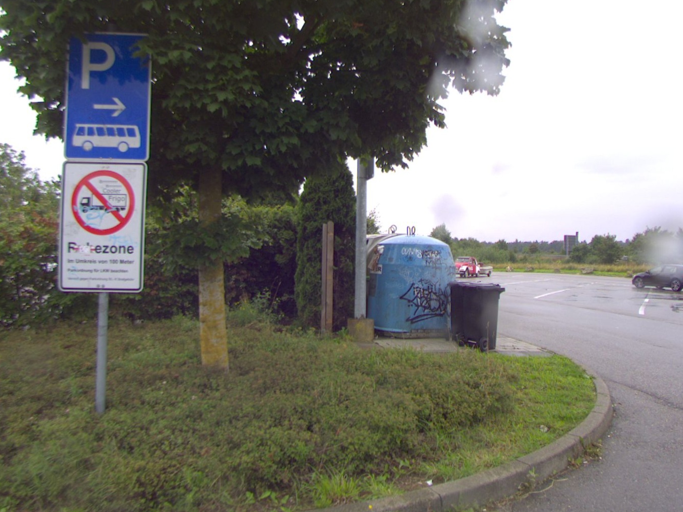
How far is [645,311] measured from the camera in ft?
46.5

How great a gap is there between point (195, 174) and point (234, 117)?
89cm

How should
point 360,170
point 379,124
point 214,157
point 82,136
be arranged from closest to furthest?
point 82,136
point 214,157
point 379,124
point 360,170

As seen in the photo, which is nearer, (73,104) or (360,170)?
(73,104)

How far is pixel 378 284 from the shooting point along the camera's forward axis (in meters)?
8.29

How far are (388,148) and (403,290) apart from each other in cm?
293

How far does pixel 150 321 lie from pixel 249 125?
14.7 ft

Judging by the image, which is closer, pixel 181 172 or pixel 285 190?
pixel 181 172

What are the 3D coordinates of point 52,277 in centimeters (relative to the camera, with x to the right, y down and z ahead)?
(-192, 14, 337)

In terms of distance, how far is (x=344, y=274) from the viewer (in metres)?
8.56

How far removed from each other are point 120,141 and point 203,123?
62 centimetres

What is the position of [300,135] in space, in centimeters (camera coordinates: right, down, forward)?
(-34, -97, 416)

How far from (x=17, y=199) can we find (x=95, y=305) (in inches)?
184

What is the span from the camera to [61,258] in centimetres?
360

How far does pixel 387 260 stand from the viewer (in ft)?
26.8

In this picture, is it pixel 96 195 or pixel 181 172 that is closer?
pixel 96 195

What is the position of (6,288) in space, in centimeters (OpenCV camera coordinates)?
(-209, 20, 317)

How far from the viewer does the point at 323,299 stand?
8174 millimetres

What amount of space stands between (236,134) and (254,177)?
0.40 m

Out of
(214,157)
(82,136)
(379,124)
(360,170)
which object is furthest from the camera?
(360,170)

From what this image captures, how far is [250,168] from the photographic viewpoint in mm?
4302

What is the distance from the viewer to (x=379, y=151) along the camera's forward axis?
562cm

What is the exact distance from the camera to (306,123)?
398cm
